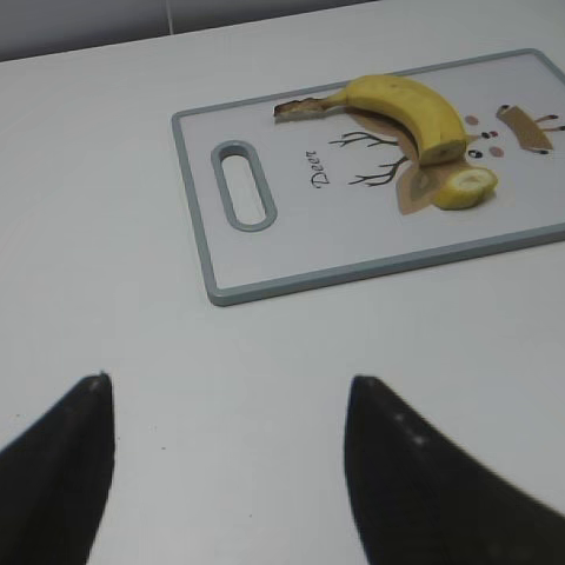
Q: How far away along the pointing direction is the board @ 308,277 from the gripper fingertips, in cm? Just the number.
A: 28.2
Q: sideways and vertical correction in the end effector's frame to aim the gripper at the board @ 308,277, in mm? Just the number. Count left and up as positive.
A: (-61, -81)
